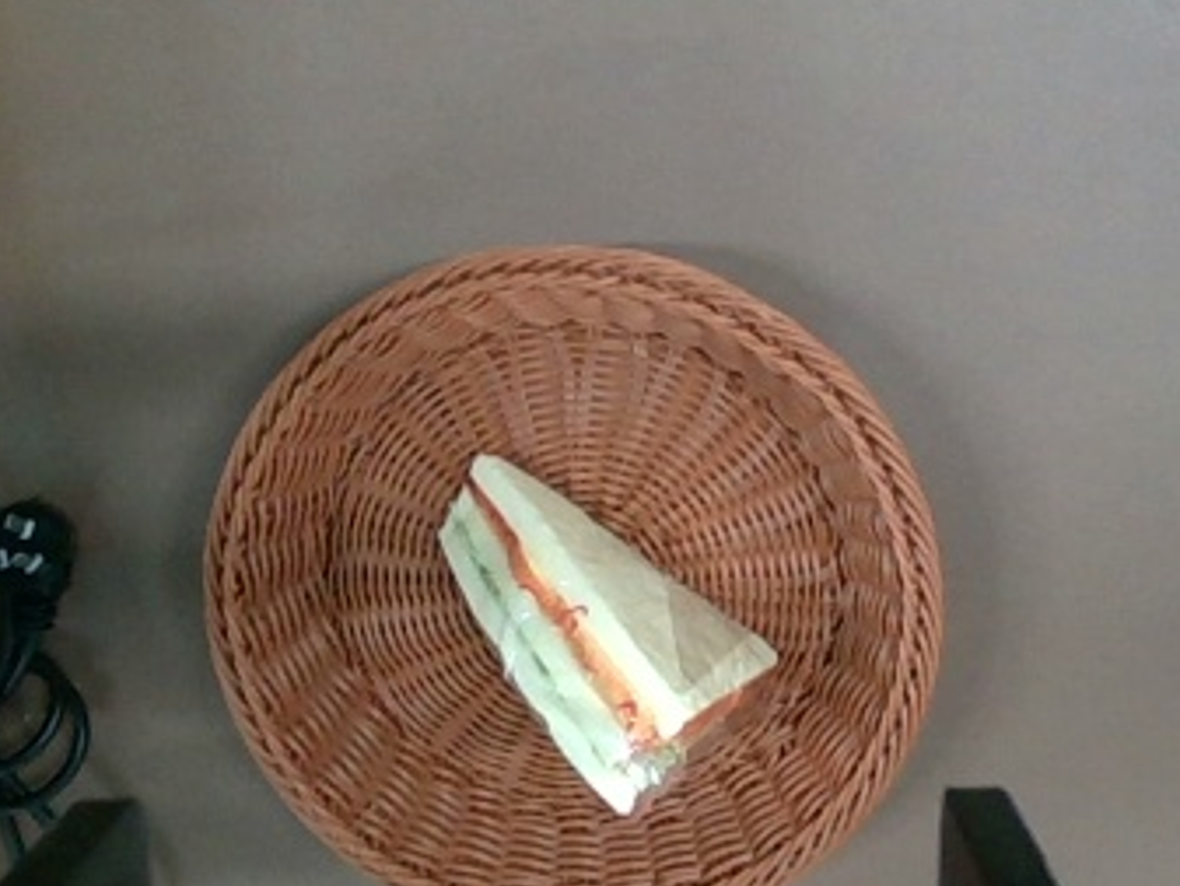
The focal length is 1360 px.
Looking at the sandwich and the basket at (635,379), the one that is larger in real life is the basket.
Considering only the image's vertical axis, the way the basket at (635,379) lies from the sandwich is up.
